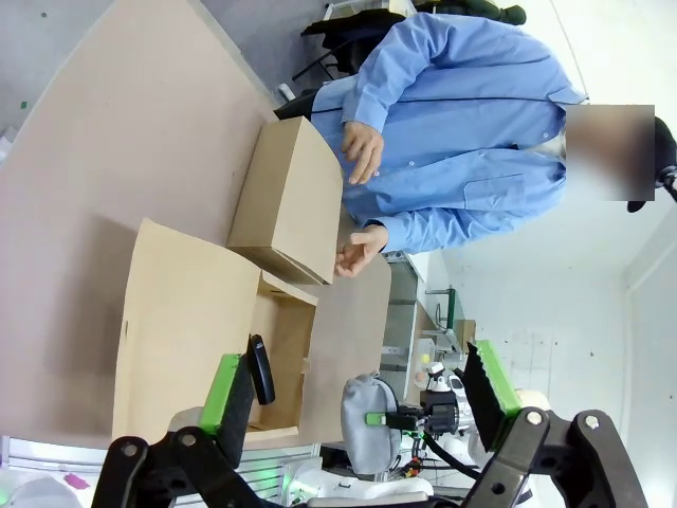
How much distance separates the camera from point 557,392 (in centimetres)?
279.6

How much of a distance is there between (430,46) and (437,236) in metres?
0.44

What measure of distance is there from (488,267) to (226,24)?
10.251 ft

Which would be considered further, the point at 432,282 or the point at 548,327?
the point at 548,327

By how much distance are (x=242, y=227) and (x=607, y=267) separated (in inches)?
144.70

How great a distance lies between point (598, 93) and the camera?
6.861 feet

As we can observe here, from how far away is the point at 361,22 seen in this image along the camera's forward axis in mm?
1956

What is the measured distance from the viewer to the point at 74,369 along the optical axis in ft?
1.12

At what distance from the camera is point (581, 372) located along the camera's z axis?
2789 millimetres

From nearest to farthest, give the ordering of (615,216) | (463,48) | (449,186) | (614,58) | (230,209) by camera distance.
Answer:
(230,209)
(463,48)
(449,186)
(614,58)
(615,216)

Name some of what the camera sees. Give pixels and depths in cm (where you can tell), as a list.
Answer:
- stapler (259, 369)
- pouch (364, 423): 71.3 cm
- box (179, 328): 39.1 cm

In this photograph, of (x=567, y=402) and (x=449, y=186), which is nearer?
(x=449, y=186)

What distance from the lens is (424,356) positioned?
6.933 ft

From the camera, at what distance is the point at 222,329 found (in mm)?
454

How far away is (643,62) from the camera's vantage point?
1.71 m

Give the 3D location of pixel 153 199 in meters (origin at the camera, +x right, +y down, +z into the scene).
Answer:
(-0.238, -0.078, 0.453)

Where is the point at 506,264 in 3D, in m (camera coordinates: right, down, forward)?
(1.627, 0.040, 3.488)

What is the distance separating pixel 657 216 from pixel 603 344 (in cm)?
122.8
